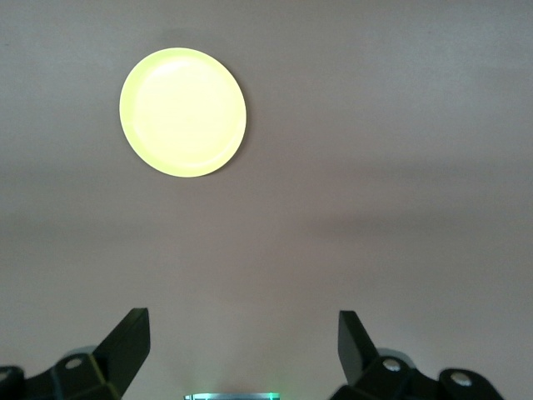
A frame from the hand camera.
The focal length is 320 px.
**Question:** check: width of the yellow plate < 8 cm?
**Answer:** no

**Question:** please estimate depth for the yellow plate
In centimeters, please.
**Answer:** approximately 47.9 cm

